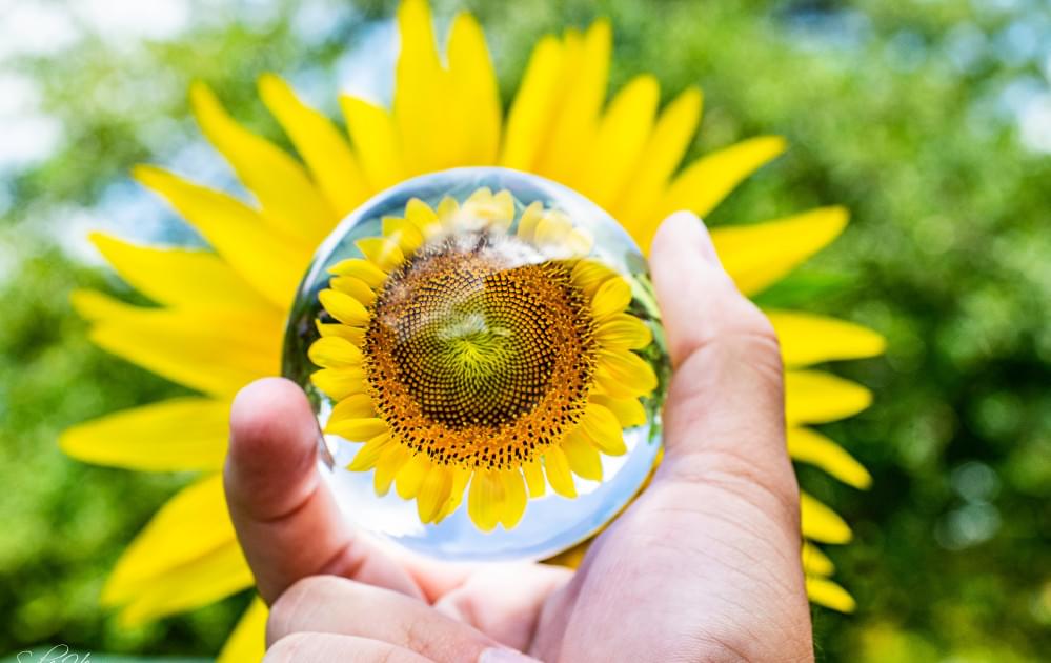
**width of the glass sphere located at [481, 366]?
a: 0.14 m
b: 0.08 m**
b

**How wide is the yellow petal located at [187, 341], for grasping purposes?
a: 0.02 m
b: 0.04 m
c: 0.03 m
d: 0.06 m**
a

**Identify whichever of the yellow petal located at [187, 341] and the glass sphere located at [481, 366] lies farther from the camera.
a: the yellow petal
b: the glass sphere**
a

